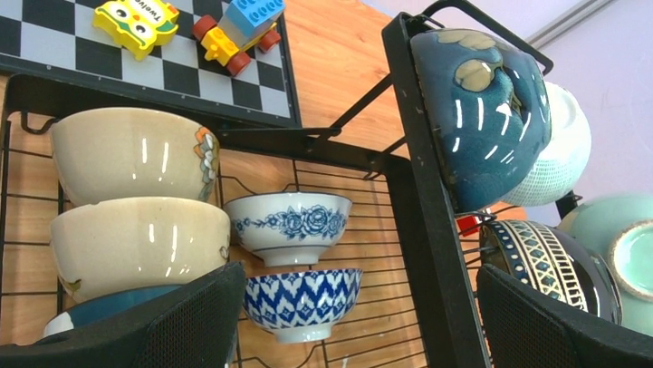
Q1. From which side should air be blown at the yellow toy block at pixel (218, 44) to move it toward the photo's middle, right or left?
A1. left

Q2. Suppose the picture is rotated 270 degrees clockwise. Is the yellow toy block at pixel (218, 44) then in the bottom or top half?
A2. bottom

